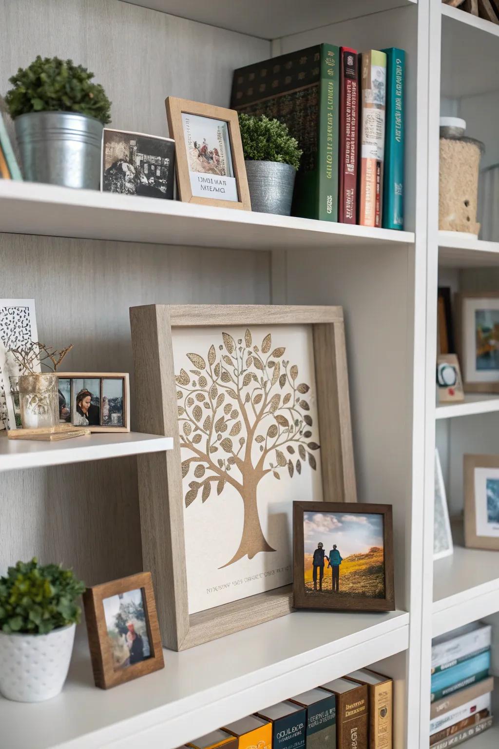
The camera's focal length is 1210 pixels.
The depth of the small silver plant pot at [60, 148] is one hundred thirty-two centimetres.
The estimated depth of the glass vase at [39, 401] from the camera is one hundred forty-three centimetres.
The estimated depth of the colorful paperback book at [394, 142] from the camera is one hundred sixty-four centimetres.
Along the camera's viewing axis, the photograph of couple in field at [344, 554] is one hundred sixty-six centimetres out.
